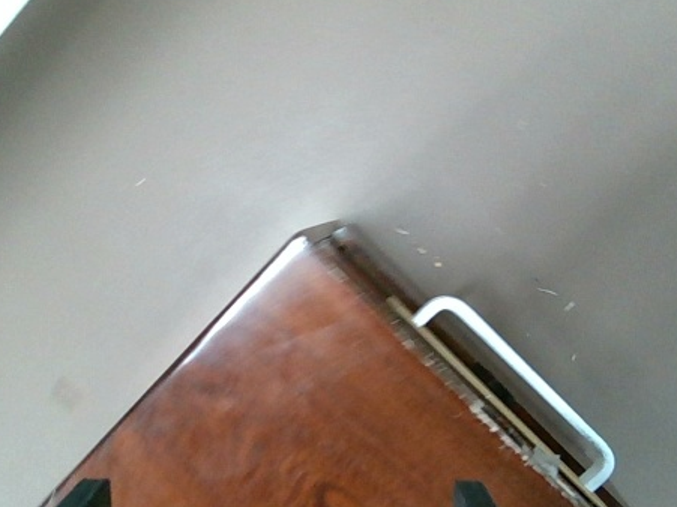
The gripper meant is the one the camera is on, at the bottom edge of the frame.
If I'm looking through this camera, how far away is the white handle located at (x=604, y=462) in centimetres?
37.7 centimeters
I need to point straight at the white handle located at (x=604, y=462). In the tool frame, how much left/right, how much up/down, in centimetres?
19.5 centimeters right, 7.9 centimeters down
